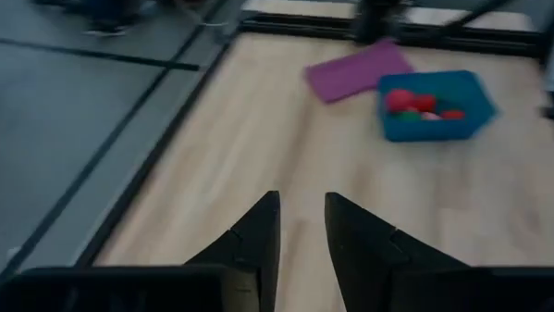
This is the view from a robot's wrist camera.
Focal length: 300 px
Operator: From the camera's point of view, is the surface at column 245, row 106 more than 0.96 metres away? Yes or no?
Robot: No.
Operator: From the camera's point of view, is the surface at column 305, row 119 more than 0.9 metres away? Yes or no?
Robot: No.
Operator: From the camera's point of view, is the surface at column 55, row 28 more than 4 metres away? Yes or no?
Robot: No.
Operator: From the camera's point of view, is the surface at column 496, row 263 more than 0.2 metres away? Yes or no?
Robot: Yes.
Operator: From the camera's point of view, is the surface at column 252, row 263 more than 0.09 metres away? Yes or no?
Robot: No.
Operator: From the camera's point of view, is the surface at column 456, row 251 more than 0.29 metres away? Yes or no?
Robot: Yes.
